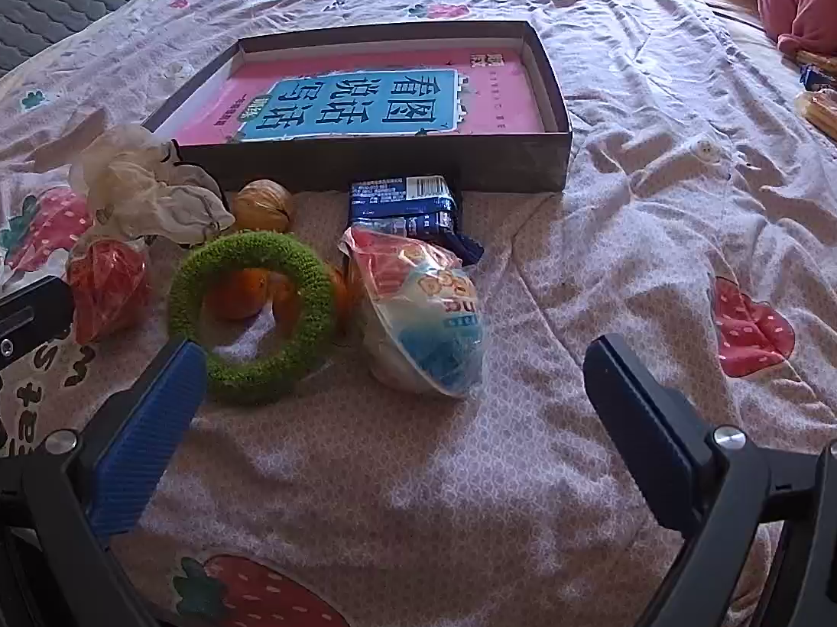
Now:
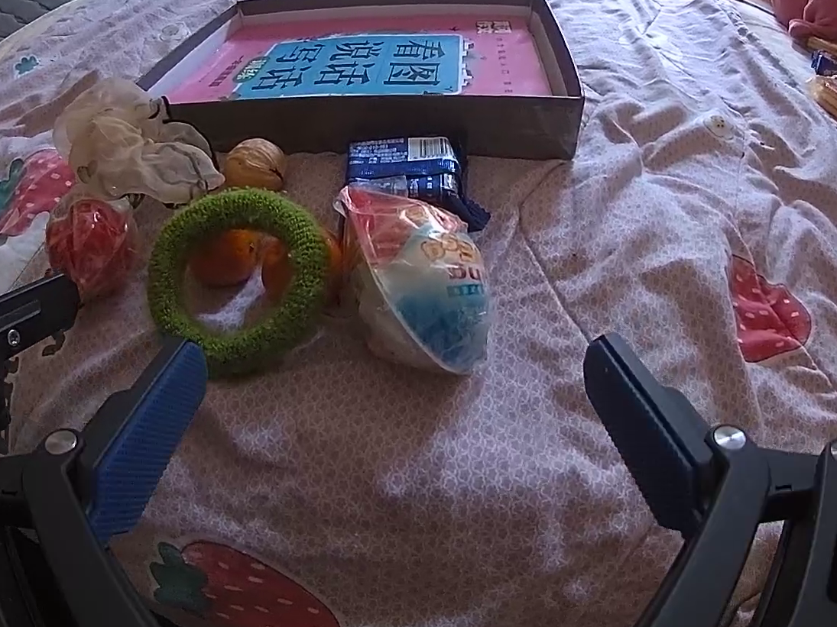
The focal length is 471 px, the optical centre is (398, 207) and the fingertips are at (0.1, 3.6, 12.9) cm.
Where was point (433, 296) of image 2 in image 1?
[430, 328]
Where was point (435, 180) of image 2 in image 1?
[432, 218]
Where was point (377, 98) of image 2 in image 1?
[376, 136]
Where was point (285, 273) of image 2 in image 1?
[295, 308]
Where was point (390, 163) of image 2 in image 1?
[389, 202]
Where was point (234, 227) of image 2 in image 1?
[246, 267]
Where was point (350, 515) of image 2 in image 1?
[359, 526]
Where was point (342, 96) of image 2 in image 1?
[342, 135]
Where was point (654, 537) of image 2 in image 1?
[641, 541]
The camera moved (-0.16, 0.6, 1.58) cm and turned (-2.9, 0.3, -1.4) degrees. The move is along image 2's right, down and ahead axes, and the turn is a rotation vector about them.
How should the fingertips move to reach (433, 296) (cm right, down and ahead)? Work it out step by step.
Match in image 1: (430, 328)
Lens distortion: small
Corrected for the turn = (430, 328) rotated by (2.9, -0.3, 1.4) degrees = (425, 304)
Disparity in x = 425 - 433 = -8 px, too small to triangulate
Depth: about 14.9 cm
Right of the camera = (x - centre x) * depth / focal length = (433 - 398) * 14.9 / 471 = 1.1 cm
Down from the camera = (y - centre y) * depth / focal length = (296 - 207) * 14.9 / 471 = 2.8 cm
From the fingertips = (right, down, depth) - fingertips = (1.1, 2.8, 14.9) - (0.1, 3.6, 12.9) = (1.0, -0.8, 2.0) cm
Is that point where the fingertips would close? no
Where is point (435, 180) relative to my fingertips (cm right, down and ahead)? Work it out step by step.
Match in image 1: (432, 218)
Lens distortion: small
Corrected for the turn = (432, 218) rotated by (2.9, -0.3, 1.4) degrees = (430, 195)
Disparity in y = 195 - 180 = 15 px
Pixels from centre = 195 - 207 = -12 px
Depth = (focal length * move down - pixels from centre * move ahead) / disparity = (471 * 0.6 - (-12) * 1.58) / 15 = (282.6 - (-18.96)) / 15 = 301.56 / 15 = 20.1 cm
Right of the camera = (x - centre x) * depth / focal length = (435 - 398) * 20.1 / 471 = 1.6 cm
Down from the camera = (y - centre y) * depth / focal length = (180 - 207) * 20.1 / 471 = -1.2 cm
From the fingertips = (right, down, depth) - fingertips = (1.6, -1.2, 20.1) - (0.1, 3.6, 12.9) = (1.5, -4.8, 7.2) cm
Is that point where the fingertips would close? no
